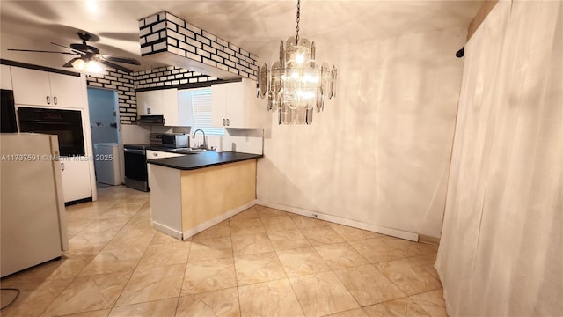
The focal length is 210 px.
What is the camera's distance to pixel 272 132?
11.4ft

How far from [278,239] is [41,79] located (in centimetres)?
416

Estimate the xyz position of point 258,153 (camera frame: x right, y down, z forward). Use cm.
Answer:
(-40, -8, 362)

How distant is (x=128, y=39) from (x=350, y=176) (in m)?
3.49

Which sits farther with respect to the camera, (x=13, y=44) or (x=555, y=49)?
(x=13, y=44)

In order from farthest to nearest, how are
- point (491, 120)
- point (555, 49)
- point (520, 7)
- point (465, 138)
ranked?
point (465, 138), point (491, 120), point (520, 7), point (555, 49)

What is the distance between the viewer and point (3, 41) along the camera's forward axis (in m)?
2.78

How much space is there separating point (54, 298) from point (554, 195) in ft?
9.83

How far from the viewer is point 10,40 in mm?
2832

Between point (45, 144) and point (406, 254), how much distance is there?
12.5 feet

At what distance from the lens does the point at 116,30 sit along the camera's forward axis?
2545 millimetres

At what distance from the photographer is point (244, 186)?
347 cm

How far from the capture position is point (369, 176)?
9.21 feet

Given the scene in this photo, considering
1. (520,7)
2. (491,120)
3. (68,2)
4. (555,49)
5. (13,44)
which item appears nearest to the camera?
(555,49)

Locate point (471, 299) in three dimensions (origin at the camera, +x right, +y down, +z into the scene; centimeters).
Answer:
(109, 81, 121)

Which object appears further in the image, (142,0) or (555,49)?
(142,0)

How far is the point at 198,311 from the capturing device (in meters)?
1.55

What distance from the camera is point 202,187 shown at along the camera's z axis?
2721mm

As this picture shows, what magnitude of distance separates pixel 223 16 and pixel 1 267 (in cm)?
294

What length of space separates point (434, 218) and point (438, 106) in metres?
1.32

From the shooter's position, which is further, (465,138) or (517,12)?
(465,138)

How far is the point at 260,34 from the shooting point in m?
2.57

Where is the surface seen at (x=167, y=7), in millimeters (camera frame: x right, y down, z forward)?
(-1059, -1402, 1972)
